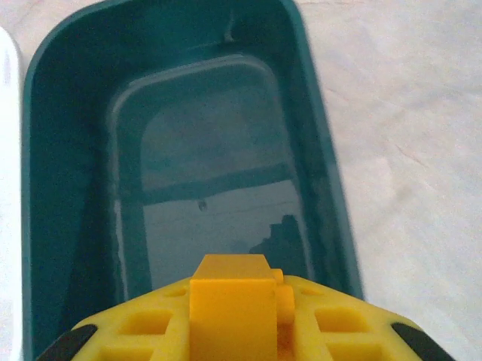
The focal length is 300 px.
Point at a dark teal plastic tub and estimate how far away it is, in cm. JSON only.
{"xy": [178, 146], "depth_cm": 21.9}
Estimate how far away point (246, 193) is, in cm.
20.4
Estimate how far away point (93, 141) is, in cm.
21.5
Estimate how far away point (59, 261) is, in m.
0.170
